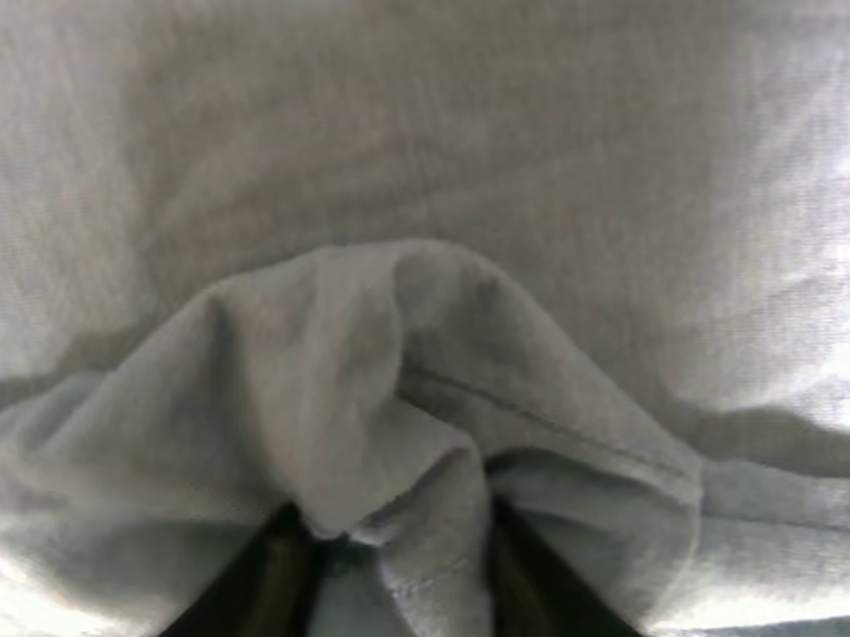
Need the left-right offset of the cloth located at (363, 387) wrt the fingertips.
Around 0.003 m left.
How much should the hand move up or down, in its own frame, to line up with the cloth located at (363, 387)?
Offset is 0.029 m up.
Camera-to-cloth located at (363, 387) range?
0.081 m, roughly.
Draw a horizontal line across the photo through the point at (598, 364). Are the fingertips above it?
No.
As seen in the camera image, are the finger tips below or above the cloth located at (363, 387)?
In the camera image, the finger tips are below the cloth located at (363, 387).
